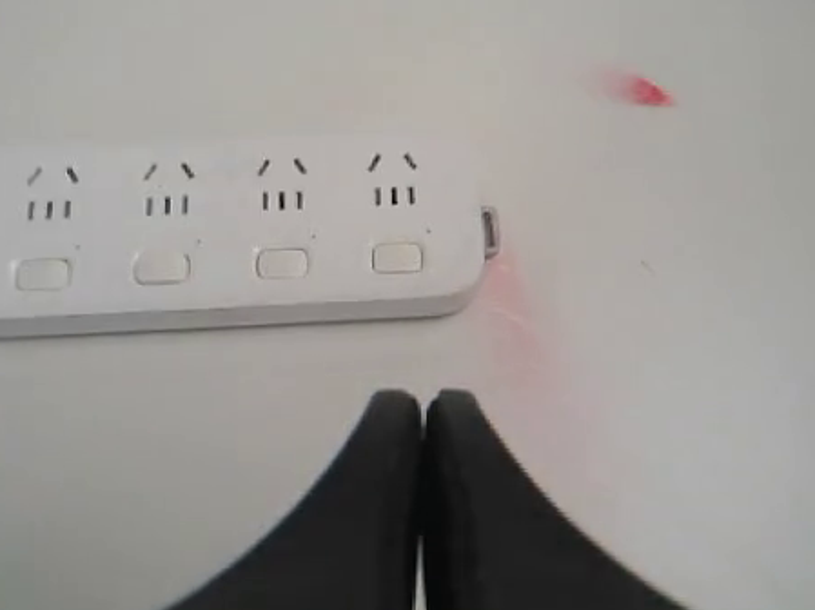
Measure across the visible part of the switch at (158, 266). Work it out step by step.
True size ≈ 2.0 cm
Edges: (133, 266), (189, 266)
Size in pixels = 189 − 133 = 56 px
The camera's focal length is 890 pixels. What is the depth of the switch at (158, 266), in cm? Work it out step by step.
Distance from the camera = focal length × true size / size in pixels = 890 × 2.0 / 56 = 31.8 cm
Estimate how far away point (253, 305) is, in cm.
31.8
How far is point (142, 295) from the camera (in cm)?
32.0
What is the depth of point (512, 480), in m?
0.091
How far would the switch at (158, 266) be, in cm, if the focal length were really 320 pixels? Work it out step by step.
Distance from the camera = focal length × true size / size in pixels = 320 × 2.0 / 56 = 11.4 cm
